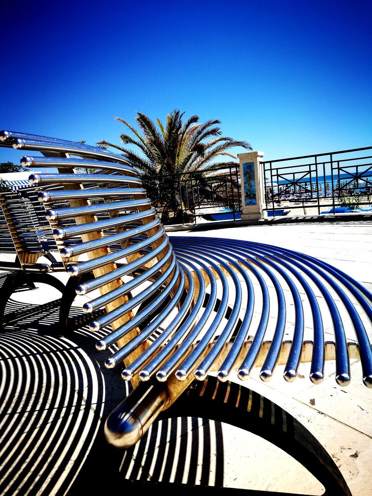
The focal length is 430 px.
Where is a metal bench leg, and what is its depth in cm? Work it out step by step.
Location: (68, 303)
Edge pixels: (64, 334), (78, 276)
Apparent size = √((78 - 64)² + (334 - 276)²) = 60 px
Physical size ≈ 32.2 cm
Distance from the camera = focal length · physical size / apparent size = 430 · 32.2 / 60 = 230.8 cm
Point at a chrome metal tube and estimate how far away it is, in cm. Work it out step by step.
Location: (184, 327)
Edge pixels: (157, 378), (210, 271)
Apparent size = √((210 - 157)² + (378 - 271)²) = 119 px
Physical size ≈ 31.9 cm
Distance from the camera = focal length · physical size / apparent size = 430 · 31.9 / 119 = 115.3 cm
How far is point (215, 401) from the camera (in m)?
1.21
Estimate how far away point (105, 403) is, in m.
1.75
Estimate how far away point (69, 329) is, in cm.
238.8
